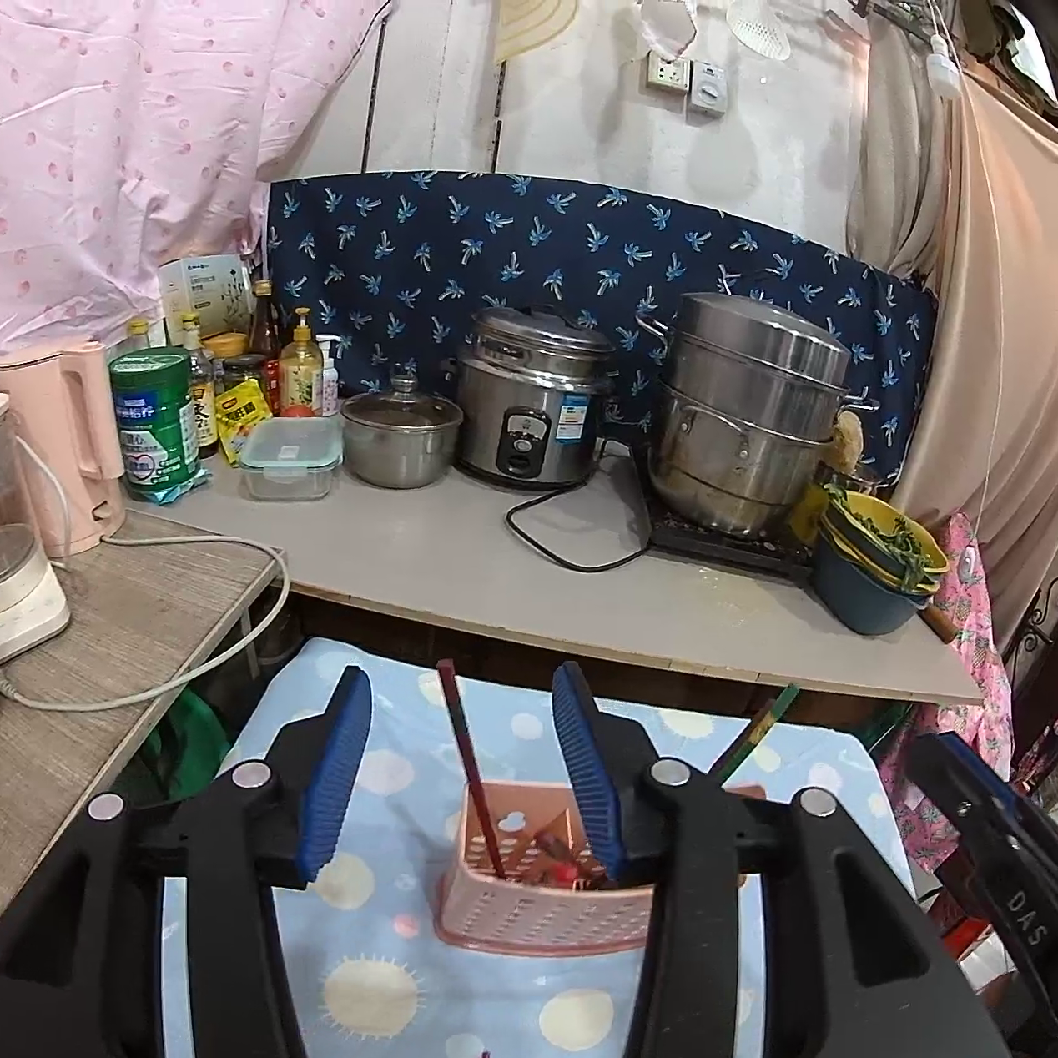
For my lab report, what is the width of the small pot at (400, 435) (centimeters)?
17.3 centimeters
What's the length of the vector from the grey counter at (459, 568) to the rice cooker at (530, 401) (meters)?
0.276 meters
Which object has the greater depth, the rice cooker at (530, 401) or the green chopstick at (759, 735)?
The rice cooker
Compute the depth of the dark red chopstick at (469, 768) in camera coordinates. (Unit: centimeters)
24.5 centimeters
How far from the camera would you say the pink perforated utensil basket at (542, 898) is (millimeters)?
204 millimeters
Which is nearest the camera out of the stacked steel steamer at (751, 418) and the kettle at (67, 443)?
The kettle
